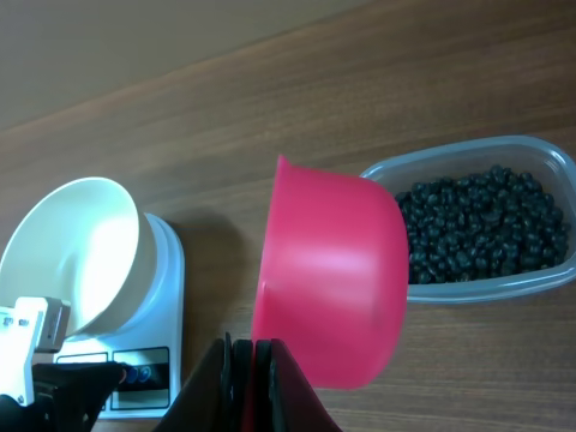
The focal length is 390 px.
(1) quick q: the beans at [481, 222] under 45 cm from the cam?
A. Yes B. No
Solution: A.
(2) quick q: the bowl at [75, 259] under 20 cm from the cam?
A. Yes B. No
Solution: B.
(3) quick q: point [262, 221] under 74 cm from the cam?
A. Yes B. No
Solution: A.
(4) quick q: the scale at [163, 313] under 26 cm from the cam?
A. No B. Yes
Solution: A.
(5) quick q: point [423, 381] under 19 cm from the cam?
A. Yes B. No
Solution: B.
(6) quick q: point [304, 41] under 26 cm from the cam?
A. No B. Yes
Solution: A.
